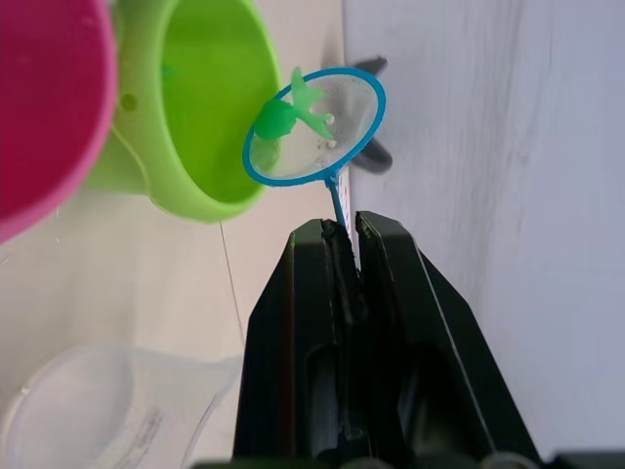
Prompt: Would you say the surface at [526, 265] sits under 200 centimetres away from the camera? Reply YES or NO.
Response: YES

Prompt: Need depth of the surface at [488, 48] from the camera. A rough figure will do.
Response: 53 centimetres

Prompt: Estimate the camera's range to the surface at [437, 300]. A rough figure will do.
Response: 6 centimetres

Prompt: Which one's nearer, the surface at [461, 36] or the surface at [269, 73]?
Response: The surface at [269, 73]

Prompt: So how far away from us is the surface at [77, 297] in this picture? A rough figure will do.
Response: 21 centimetres

Prompt: distance from camera to the surface at [539, 219]? A rough figure will do.
Response: 58 centimetres

Prompt: how far is the surface at [526, 265] from the surface at [461, 36] in real life
A rough figure will do.
Response: 37 centimetres

